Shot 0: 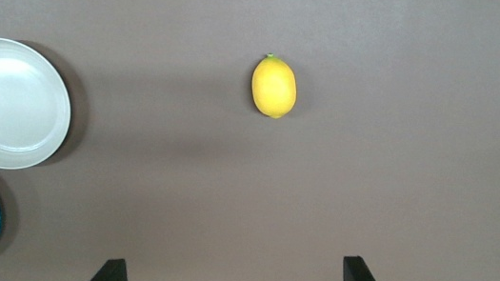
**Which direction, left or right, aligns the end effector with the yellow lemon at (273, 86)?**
right

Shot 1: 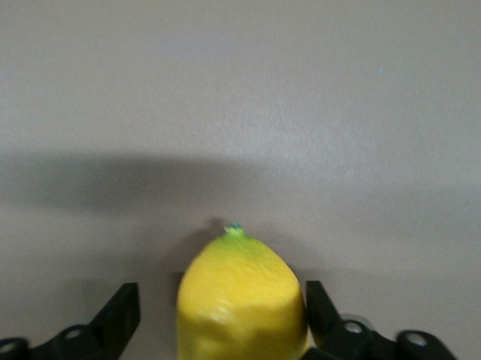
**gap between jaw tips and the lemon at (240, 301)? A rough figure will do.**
~0.05 m

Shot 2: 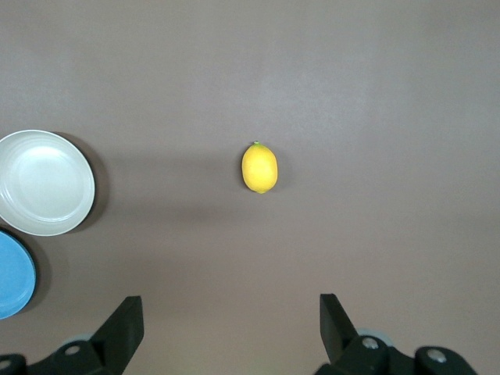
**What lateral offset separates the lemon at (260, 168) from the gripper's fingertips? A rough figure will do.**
right: 0.03 m

